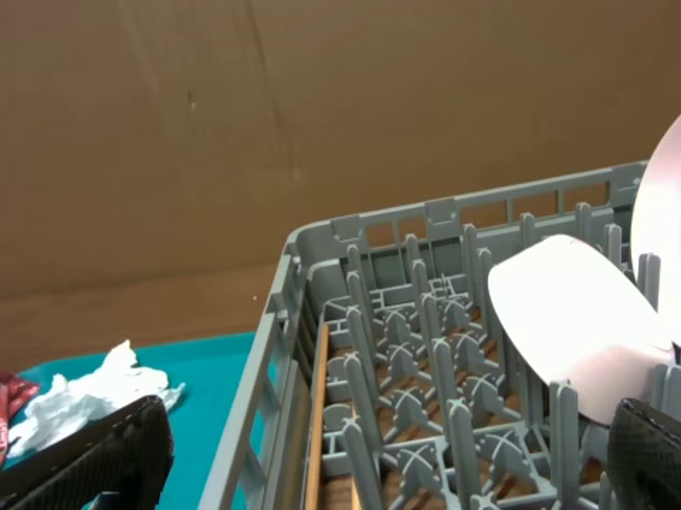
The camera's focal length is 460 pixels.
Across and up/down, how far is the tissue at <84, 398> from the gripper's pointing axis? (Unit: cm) 25.4 centimetres left, 19.7 centimetres down
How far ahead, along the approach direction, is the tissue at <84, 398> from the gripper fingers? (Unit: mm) 221 millimetres
